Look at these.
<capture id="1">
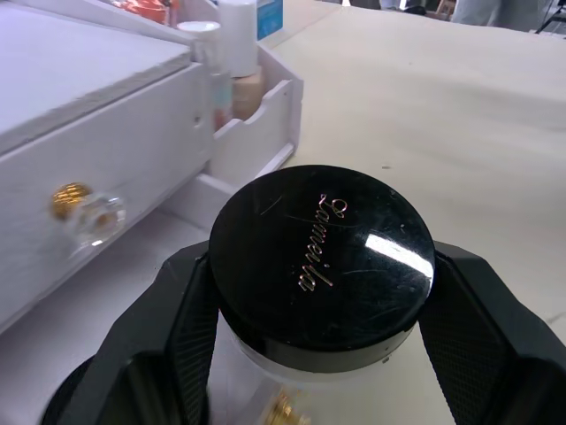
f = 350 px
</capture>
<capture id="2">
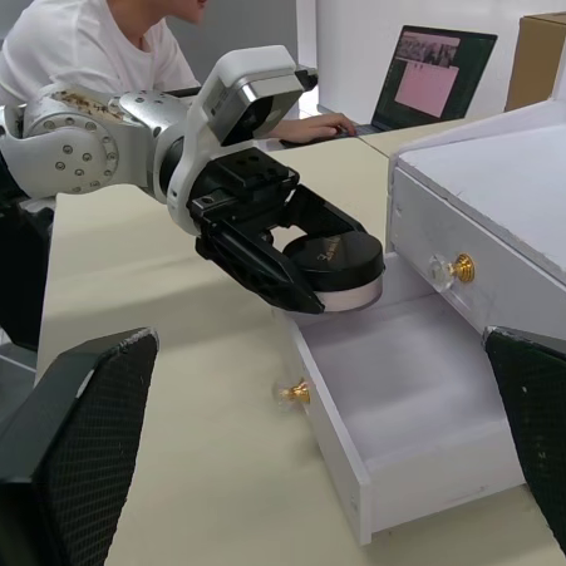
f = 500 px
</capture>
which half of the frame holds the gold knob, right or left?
Right
